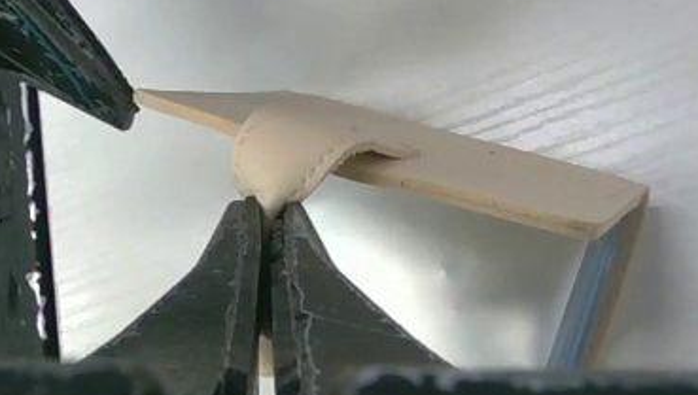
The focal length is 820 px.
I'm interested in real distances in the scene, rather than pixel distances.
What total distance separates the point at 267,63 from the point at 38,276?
0.110 meters

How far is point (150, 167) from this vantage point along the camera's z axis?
274mm

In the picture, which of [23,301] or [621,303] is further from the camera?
[23,301]

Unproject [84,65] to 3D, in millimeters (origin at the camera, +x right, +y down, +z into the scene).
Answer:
(-59, -30, 177)

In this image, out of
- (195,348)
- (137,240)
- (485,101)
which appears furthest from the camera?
(137,240)

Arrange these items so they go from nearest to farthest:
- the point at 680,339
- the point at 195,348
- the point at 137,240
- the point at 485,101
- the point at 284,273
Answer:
the point at 195,348 < the point at 284,273 < the point at 680,339 < the point at 485,101 < the point at 137,240

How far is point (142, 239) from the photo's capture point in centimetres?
26.9

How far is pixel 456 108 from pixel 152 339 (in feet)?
0.549

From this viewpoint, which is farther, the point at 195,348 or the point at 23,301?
the point at 23,301

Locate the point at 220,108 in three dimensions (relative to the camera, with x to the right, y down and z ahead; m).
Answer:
(-0.031, -0.021, 0.193)

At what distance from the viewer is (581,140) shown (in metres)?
0.224

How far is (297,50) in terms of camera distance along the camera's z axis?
0.261 m

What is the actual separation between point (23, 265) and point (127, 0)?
10.3 centimetres

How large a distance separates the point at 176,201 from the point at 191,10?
68mm

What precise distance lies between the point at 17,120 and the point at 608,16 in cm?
21.1

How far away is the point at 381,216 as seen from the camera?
0.240 m

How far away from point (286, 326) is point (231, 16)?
0.201 meters

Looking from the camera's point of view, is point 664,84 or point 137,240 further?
point 137,240

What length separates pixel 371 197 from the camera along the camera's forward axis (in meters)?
0.241

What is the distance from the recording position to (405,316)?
0.761ft

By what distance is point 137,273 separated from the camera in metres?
0.267

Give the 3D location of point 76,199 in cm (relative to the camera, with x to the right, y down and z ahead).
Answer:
(-9.6, 0.1, 28.2)

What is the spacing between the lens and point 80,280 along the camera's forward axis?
10.82 inches
